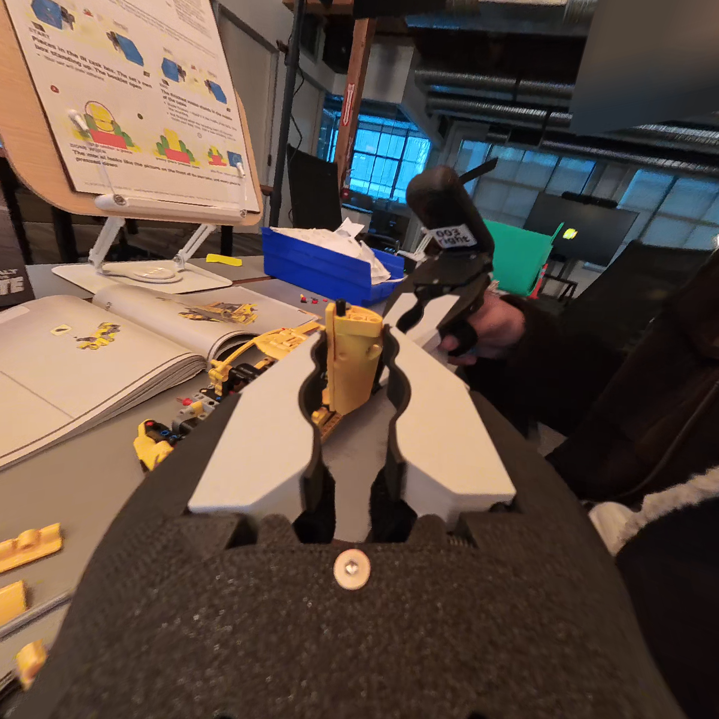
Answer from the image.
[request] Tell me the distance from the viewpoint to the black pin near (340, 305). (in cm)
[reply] Around 14.0 centimetres
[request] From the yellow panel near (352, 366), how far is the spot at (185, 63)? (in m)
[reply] Around 0.586 metres
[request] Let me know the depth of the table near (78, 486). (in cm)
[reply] Around 19.3 centimetres
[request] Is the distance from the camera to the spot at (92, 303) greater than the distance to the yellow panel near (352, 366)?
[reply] Yes
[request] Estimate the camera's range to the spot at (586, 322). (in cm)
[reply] Around 120.5 centimetres
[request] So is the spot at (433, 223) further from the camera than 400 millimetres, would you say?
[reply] No
